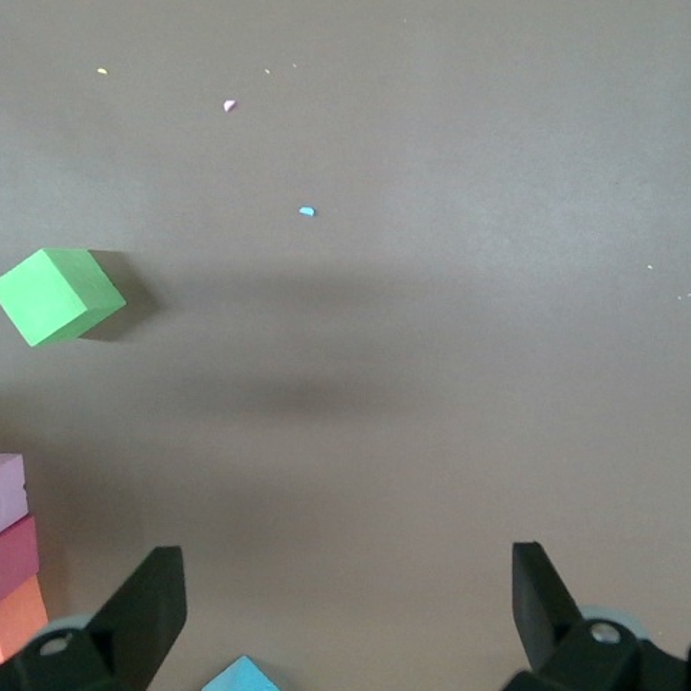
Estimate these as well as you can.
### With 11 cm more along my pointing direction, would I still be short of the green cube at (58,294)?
yes

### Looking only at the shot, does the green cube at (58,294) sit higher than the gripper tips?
Yes.

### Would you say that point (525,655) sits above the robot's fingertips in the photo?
No.

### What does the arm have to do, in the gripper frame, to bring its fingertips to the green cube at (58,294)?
Move the gripper 9.7 in to the left, 2.7 in up and 11.2 in forward.

